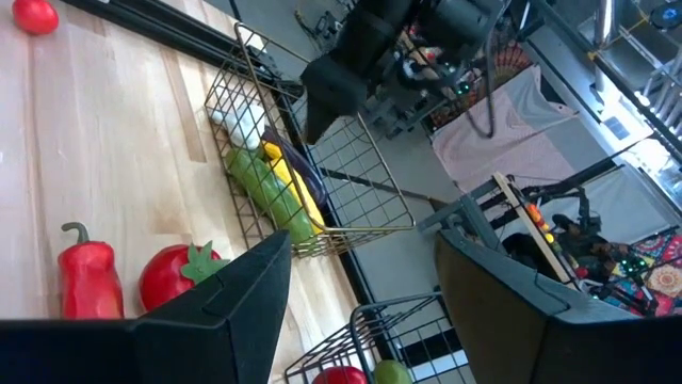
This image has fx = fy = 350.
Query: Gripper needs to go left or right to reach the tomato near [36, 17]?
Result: The tomato near [36, 17]? left.
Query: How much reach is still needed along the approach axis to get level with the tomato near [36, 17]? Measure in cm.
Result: Around 26.7 centimetres to go.
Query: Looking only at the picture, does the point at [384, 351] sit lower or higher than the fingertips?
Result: In the picture, the point at [384, 351] appears lower than the fingertips.
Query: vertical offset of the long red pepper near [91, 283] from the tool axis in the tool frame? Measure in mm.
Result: Move the gripper 86 millimetres down.
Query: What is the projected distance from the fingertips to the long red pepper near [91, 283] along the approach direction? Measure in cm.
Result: It's 10.0 centimetres.
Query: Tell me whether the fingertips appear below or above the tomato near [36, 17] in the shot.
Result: The fingertips appear below the tomato near [36, 17] in the shot.
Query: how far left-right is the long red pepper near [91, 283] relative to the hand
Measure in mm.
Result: About 178 millimetres left, I think.
